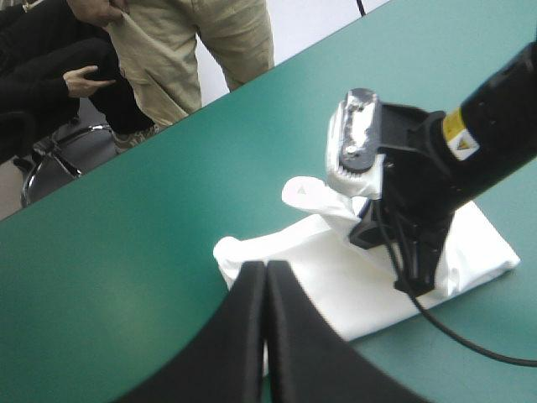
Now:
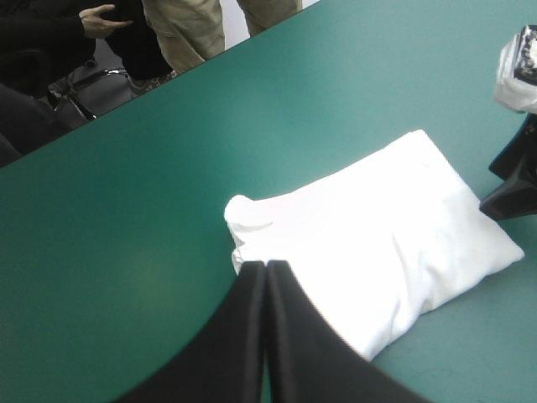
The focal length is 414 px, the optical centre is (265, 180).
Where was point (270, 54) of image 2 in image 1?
[249, 106]
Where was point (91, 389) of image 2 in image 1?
out of view
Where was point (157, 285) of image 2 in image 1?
[149, 335]
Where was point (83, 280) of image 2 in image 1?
[74, 334]
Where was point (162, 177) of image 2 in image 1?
[150, 226]
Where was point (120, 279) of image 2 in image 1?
[112, 331]
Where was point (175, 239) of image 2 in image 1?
[166, 287]
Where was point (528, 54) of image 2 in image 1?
moved
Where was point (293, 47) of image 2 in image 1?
[269, 98]
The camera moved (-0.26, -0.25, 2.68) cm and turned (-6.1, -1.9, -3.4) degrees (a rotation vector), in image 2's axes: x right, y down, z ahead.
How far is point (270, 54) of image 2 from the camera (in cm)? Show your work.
Match in image 1: (249, 106)
Lens distortion: small
With the camera's turn undone = (249, 106) rotated by (6.1, 1.9, 3.4) degrees = (268, 59)
Disparity in y = 59 - 54 = 5 px, too small to triangulate
Depth ≈ 61.5 cm
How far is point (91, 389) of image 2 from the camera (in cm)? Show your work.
Match in image 1: out of view, so can't triangulate
Depth ≈ 46.7 cm
